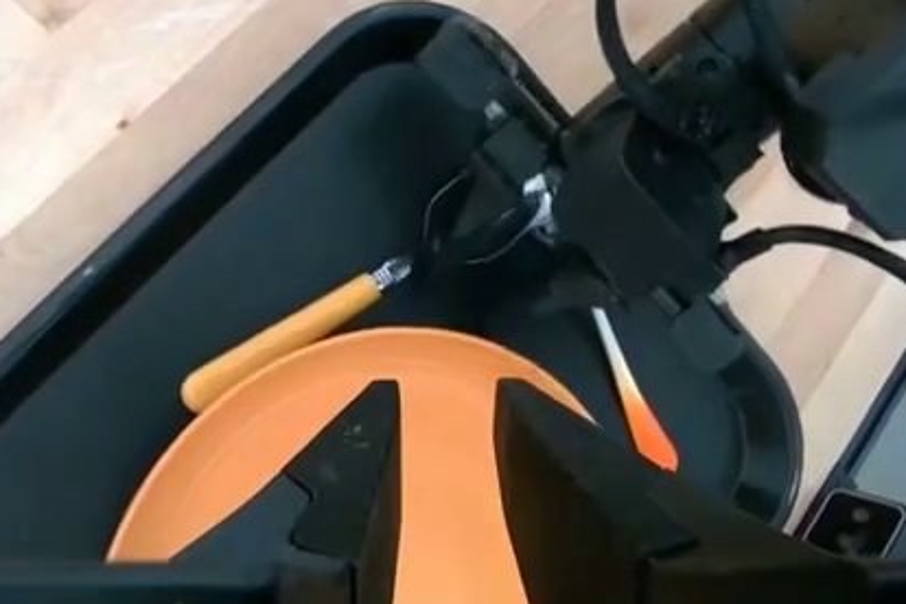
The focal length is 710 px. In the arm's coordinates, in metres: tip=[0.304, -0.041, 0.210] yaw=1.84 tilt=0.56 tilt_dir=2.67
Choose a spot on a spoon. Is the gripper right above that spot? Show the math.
Spoon: pixel (281, 340)
Where the gripper would land: (223, 363)
Gap right in the picture ≈ 0.023 m
Gap up in the picture ≈ 0.009 m
Picture right, in the arm's axes = (cos(yaw), sin(yaw)) = (cos(1.84), sin(1.84)) = (-0.266, 0.964)
Picture up, in the arm's axes = (-sin(yaw), cos(yaw)) = (-0.964, -0.266)
Move = gap right * picture right + gap up * picture up = 0.023 * (-0.266, 0.964) + 0.009 * (-0.964, -0.266) = (-0.015, 0.020) m
Goal = tip + move = (0.304, -0.041) + (-0.015, 0.020) = (0.289, -0.021) m
Length of the move = sqrt((-0.015)^2 + 0.020^2) = 0.025 m
Lined up (within 0.02 m)? 0.025 >= 0.02, so no
